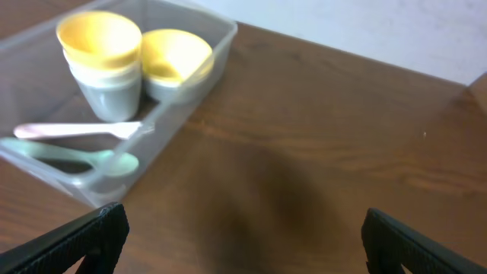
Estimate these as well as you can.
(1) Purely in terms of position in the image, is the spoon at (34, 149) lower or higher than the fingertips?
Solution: The spoon at (34, 149) is higher in the image.
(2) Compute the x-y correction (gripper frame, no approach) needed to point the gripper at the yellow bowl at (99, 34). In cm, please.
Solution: You'd move 16.2 centimeters left and 6.1 centimeters up.
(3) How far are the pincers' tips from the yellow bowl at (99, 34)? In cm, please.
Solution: I estimate 28.4 centimeters.
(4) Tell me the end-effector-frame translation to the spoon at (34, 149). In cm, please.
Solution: It's 24.6 centimeters left, 6.4 centimeters down and 18.3 centimeters forward.
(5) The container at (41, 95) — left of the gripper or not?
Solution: yes
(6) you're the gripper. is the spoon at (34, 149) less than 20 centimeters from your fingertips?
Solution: no
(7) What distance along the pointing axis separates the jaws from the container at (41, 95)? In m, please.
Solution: Roughly 0.246 meters ahead of the tips.
